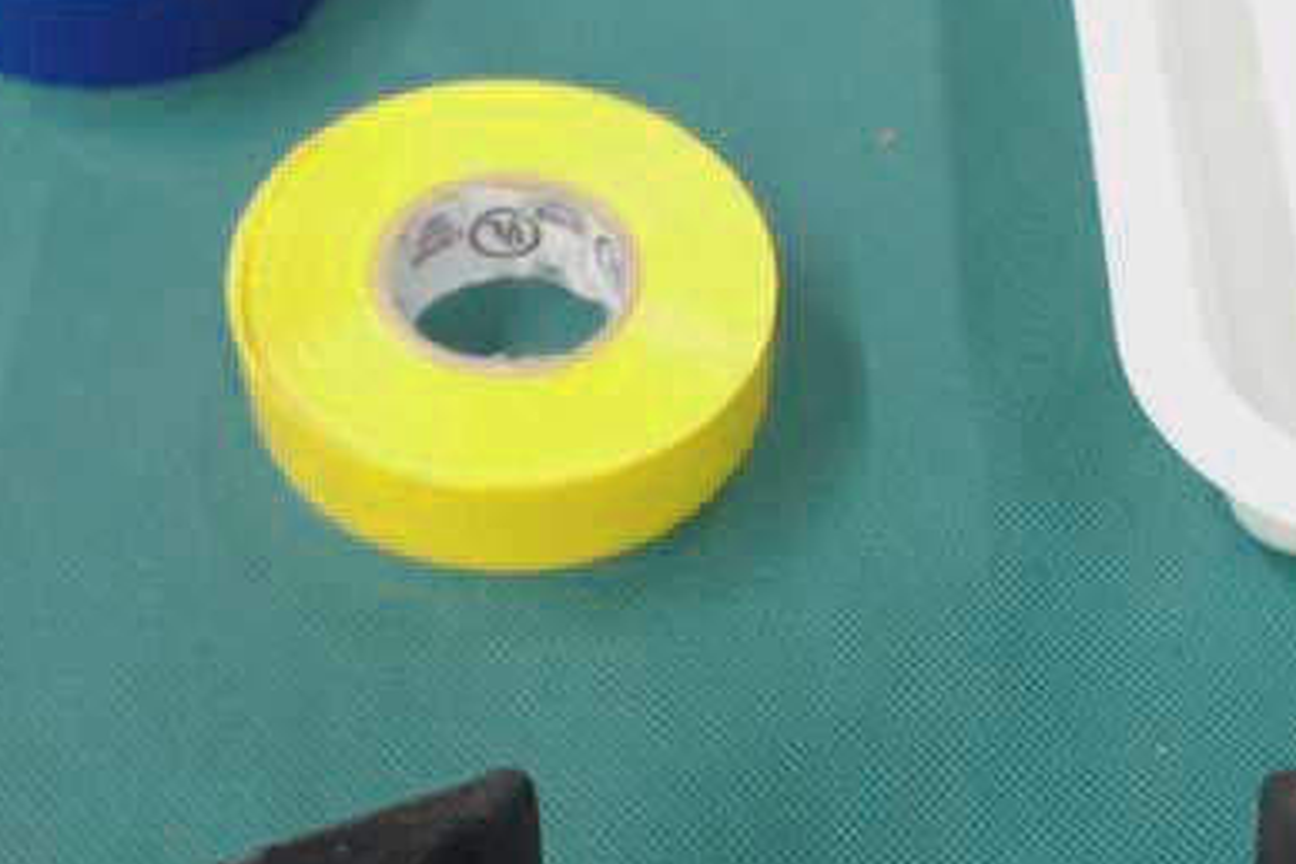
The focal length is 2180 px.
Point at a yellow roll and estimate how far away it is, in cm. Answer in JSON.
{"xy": [329, 286], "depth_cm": 29.0}
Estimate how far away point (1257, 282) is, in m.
0.329
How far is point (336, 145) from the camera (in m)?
0.303
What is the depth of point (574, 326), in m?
0.314
